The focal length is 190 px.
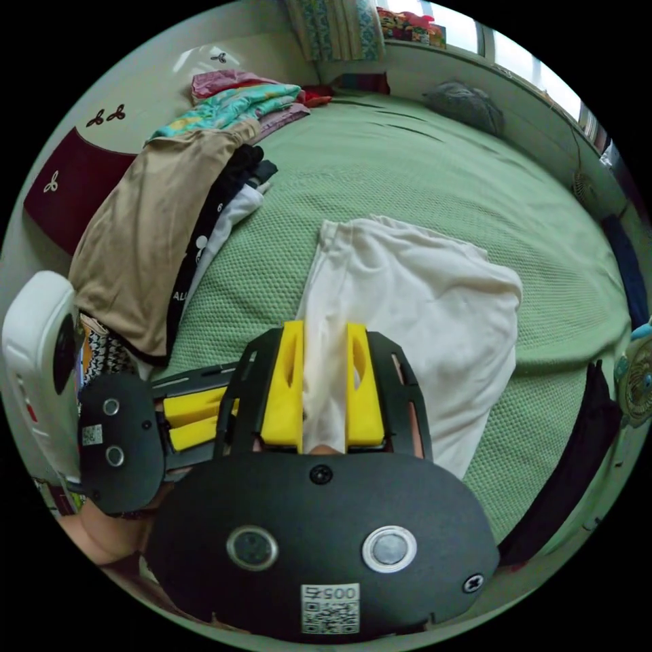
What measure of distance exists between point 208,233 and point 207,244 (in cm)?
2.1

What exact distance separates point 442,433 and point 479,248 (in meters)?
0.26

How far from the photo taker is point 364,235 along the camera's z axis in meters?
0.22

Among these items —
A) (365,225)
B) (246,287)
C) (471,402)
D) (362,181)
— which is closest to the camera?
(471,402)

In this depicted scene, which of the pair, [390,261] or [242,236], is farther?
[242,236]

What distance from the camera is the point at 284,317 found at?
234 mm

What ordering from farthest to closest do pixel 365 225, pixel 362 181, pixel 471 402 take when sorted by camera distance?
pixel 362 181
pixel 365 225
pixel 471 402

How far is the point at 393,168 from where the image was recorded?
29.5 centimetres

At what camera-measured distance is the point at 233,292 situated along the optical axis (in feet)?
0.83

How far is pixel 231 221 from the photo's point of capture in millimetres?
261

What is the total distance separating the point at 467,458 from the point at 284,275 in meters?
0.34

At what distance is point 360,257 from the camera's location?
0.22 meters

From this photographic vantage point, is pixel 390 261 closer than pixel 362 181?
Yes

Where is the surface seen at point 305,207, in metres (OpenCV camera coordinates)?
(-0.038, -0.203, 0.276)

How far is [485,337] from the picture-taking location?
175 mm

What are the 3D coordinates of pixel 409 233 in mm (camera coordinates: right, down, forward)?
(108, -129, 221)

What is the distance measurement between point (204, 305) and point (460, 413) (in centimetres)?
38.0

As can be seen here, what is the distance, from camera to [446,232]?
239 millimetres

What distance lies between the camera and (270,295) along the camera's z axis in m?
0.24

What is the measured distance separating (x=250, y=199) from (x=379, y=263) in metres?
0.24

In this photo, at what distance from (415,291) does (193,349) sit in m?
0.33

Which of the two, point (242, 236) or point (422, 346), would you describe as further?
point (242, 236)

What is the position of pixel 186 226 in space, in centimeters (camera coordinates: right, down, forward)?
(-19.2, -14.0, 19.2)
